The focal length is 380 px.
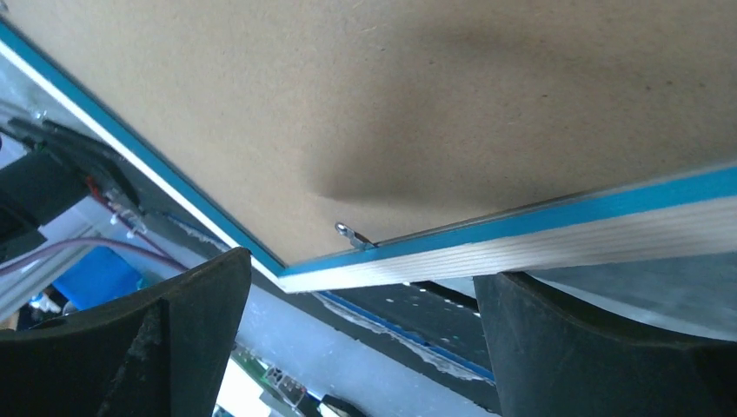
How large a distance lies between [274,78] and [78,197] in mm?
383

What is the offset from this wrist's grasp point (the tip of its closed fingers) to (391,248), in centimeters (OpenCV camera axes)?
(1.3, -0.1, 1.0)

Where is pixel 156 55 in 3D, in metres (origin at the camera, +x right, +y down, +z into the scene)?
(-0.090, -0.062, 0.154)

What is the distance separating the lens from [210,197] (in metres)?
0.23

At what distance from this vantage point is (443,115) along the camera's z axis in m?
0.10

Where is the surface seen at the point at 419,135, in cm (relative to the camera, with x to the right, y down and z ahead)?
(1.3, -2.1, 11.3)

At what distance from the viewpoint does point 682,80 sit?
7.2cm

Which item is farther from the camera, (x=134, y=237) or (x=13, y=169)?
(x=134, y=237)

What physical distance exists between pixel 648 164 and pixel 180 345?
0.395ft

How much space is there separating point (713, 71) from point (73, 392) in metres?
0.13

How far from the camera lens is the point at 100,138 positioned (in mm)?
319

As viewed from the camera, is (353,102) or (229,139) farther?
(229,139)

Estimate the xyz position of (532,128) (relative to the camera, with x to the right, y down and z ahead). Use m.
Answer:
(0.039, -0.020, 0.094)

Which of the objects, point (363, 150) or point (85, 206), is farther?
point (85, 206)

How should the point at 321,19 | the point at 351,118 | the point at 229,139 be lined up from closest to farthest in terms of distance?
the point at 321,19
the point at 351,118
the point at 229,139

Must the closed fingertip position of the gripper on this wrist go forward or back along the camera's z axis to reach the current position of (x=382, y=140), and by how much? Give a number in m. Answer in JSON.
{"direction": "back", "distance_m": 0.028}

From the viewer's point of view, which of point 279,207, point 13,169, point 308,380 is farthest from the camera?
point 308,380

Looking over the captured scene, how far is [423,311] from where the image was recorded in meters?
0.21

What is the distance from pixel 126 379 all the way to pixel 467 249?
3.80 inches

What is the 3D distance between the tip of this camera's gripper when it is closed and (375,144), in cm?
4.6

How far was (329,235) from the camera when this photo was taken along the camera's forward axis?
0.19 meters

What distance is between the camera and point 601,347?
0.06 m

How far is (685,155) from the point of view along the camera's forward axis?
80mm

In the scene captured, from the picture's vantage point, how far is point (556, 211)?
0.337 ft

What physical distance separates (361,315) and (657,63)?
218mm

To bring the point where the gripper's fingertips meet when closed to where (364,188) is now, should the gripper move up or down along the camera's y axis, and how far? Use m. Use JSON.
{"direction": "up", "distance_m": 0.026}

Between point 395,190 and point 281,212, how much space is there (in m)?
0.08
